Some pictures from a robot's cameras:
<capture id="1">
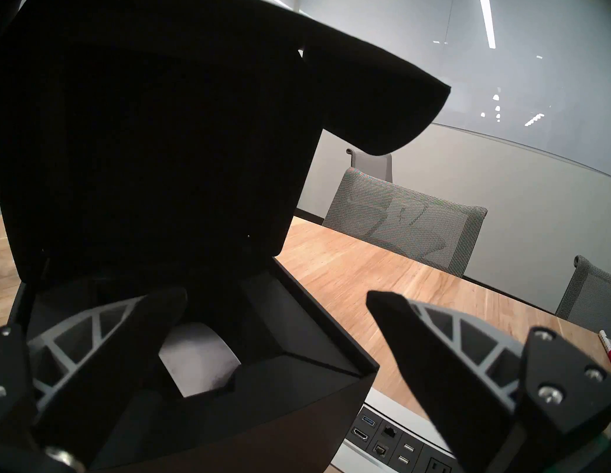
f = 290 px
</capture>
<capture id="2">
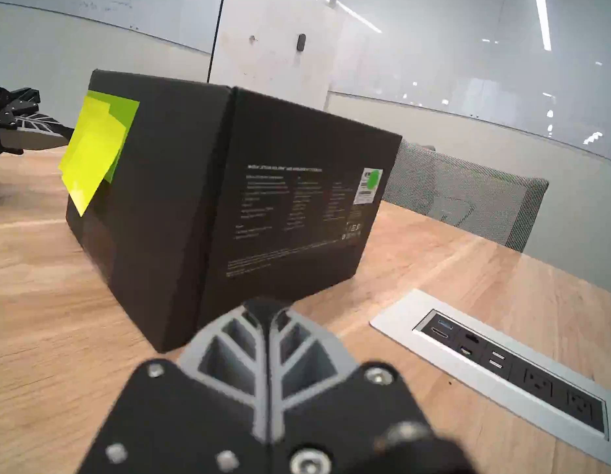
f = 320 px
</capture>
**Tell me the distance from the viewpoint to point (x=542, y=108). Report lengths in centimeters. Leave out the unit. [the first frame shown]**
175.0

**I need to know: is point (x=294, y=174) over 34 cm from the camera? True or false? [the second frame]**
false

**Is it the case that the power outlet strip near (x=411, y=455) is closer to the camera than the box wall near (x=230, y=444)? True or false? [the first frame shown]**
false

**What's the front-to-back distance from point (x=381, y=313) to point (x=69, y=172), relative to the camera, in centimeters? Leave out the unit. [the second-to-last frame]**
7.9

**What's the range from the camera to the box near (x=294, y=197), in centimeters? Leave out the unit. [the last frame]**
21.1

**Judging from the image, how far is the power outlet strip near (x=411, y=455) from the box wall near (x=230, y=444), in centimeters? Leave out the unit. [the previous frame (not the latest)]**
24.6

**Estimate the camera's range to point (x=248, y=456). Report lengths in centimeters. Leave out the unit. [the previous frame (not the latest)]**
15.3

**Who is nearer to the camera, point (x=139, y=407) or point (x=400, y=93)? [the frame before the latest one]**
point (x=139, y=407)

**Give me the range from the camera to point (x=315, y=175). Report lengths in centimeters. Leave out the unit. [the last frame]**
21.9

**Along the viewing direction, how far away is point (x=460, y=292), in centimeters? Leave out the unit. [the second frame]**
39.8

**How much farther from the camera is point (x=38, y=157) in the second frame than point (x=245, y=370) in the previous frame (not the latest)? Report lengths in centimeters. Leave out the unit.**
28.6

